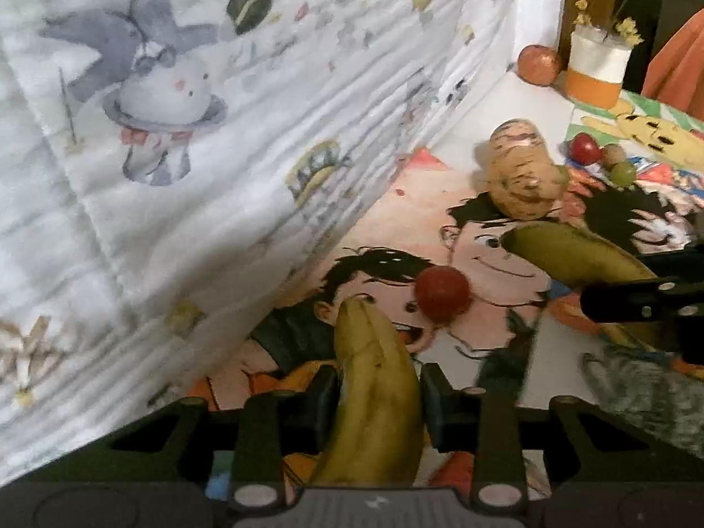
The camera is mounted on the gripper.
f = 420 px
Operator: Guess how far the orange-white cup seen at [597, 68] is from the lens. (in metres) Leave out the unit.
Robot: 0.443
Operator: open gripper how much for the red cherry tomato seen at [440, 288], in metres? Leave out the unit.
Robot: 0.030
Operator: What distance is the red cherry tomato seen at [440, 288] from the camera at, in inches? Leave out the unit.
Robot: 8.6
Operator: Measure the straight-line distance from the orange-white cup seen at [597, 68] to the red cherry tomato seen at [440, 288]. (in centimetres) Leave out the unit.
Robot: 43.6
